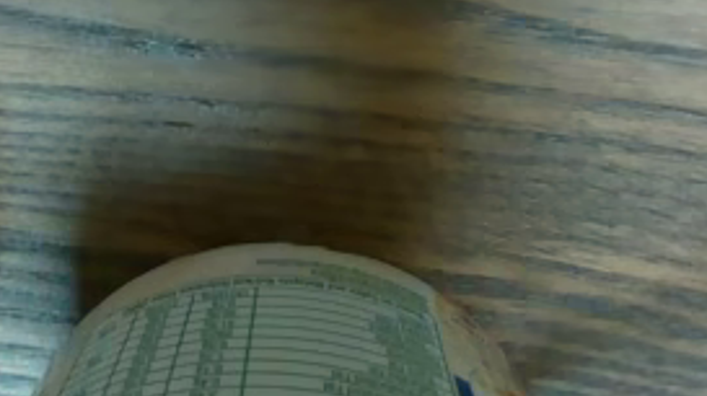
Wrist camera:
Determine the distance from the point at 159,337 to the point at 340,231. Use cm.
The distance is about 3.1 centimeters.
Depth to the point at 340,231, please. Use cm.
It's 10.7 centimeters away.
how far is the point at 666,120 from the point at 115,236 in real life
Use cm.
Close to 6.9 centimeters.
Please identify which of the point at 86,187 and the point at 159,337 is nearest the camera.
Pretty sure it's the point at 159,337.
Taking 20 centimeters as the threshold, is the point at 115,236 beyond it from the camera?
no
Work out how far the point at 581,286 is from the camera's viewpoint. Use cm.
Roughly 11.0 centimeters from the viewpoint.
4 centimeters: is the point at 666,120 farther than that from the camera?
yes
